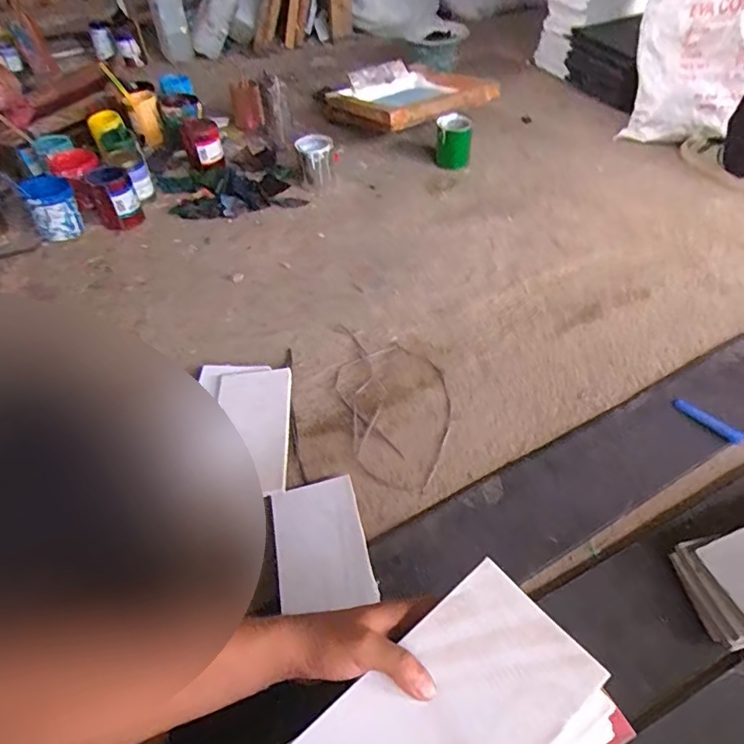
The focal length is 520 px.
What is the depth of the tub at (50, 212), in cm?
135.0
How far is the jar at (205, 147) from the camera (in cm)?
158.6
